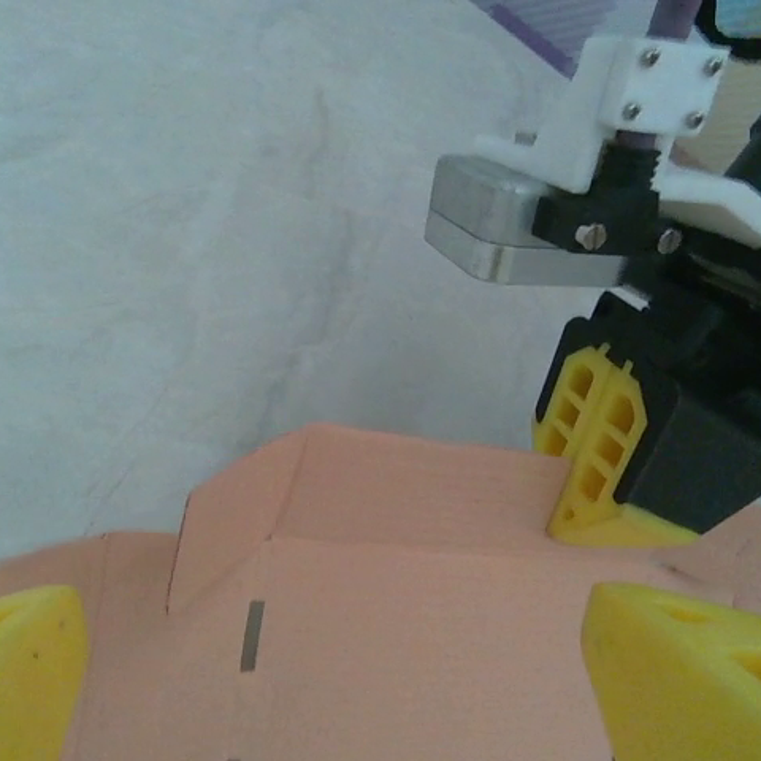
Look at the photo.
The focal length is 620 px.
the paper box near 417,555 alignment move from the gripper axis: Right by 1.1 in, then down by 2.4 in.
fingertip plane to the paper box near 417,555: 3.3 in.
